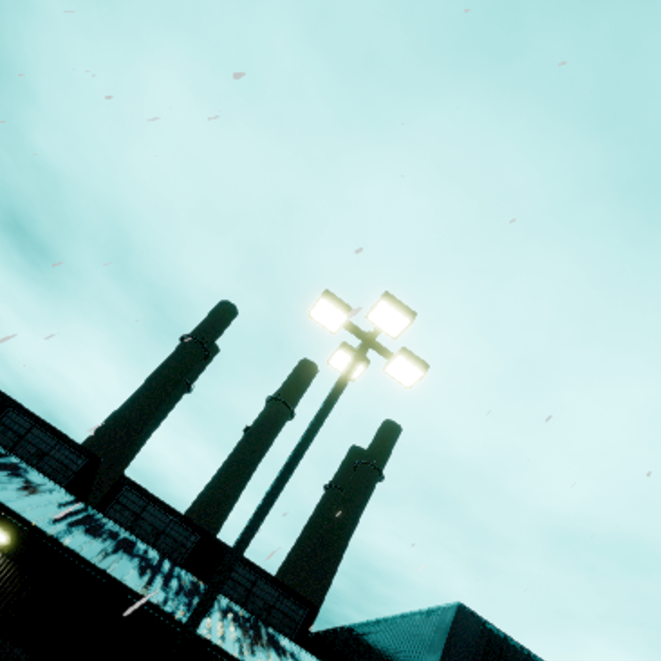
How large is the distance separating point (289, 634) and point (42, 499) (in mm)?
12899

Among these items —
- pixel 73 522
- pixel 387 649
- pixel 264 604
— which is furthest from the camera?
pixel 264 604

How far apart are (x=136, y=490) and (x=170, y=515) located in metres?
1.89

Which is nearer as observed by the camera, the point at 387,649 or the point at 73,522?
the point at 73,522

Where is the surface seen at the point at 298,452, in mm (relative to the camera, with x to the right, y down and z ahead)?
(-506, 1988, 9096)

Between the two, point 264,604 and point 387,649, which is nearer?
point 387,649

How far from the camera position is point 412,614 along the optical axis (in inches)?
769

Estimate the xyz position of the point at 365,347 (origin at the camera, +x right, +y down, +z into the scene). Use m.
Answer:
(0.65, 0.37, 10.73)

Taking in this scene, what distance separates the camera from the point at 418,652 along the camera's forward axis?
58.5ft

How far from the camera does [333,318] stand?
428 inches

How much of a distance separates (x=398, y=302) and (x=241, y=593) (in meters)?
19.9

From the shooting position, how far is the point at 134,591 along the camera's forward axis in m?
15.2

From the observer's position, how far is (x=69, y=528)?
55.8 feet

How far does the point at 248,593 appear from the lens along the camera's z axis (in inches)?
986

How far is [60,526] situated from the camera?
16598 mm

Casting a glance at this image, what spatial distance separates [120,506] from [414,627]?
13633 mm

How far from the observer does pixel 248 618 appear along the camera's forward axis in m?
20.9

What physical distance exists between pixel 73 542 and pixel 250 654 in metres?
6.13

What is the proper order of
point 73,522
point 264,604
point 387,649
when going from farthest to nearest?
point 264,604 > point 387,649 > point 73,522

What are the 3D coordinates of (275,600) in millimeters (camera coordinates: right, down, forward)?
(-2510, 12366, 25327)

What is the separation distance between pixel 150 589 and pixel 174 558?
873 centimetres

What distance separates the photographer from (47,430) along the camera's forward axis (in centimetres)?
2517
